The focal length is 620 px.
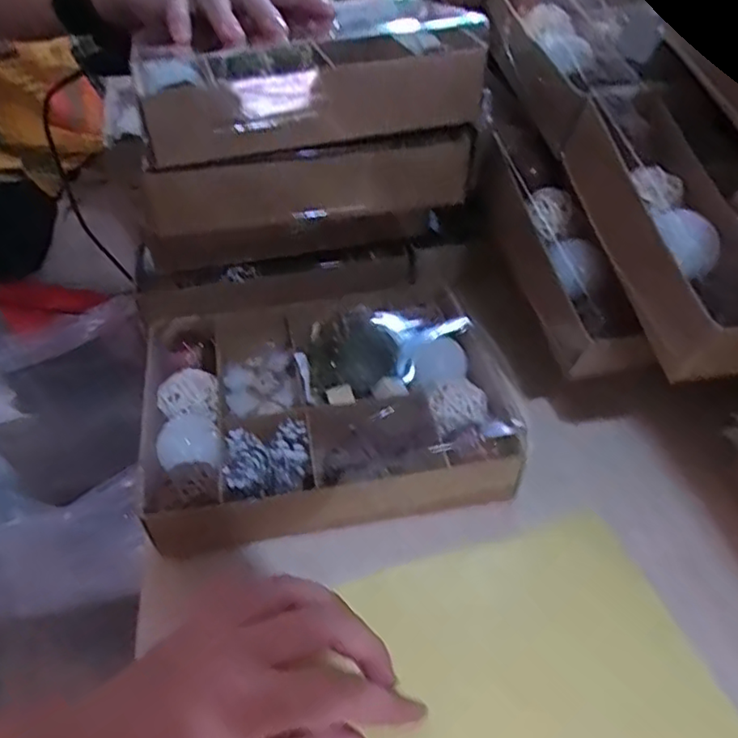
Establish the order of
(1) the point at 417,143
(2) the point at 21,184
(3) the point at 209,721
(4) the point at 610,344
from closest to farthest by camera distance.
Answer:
(3) the point at 209,721 → (4) the point at 610,344 → (1) the point at 417,143 → (2) the point at 21,184

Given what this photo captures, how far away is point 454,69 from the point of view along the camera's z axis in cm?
39.9

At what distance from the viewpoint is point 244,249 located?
44.8 cm

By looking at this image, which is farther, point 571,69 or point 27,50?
point 27,50

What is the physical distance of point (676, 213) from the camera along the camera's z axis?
0.321 meters

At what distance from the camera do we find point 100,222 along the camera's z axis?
1.000m

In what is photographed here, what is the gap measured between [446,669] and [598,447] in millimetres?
169

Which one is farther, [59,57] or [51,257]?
[51,257]

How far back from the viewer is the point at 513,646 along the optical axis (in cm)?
29.6

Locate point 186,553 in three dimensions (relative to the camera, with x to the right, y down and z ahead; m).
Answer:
(-0.099, 0.099, 0.322)

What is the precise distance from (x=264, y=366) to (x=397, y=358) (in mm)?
107

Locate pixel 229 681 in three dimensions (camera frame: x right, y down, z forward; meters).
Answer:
(-0.054, 0.122, 0.228)

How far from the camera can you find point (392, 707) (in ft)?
0.844

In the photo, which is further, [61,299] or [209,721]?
[61,299]

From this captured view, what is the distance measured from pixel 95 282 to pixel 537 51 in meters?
0.835

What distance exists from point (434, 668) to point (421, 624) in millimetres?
22

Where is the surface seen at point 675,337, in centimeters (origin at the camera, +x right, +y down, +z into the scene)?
(14.1, -1.3, 30.0)

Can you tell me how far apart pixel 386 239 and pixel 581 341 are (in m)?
0.174

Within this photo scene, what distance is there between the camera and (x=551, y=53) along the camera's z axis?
411mm

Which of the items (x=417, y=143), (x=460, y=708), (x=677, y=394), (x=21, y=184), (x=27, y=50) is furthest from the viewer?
(x=21, y=184)

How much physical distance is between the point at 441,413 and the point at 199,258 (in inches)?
8.07

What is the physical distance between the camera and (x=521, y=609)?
306 millimetres

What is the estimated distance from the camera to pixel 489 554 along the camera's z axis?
12.81 inches
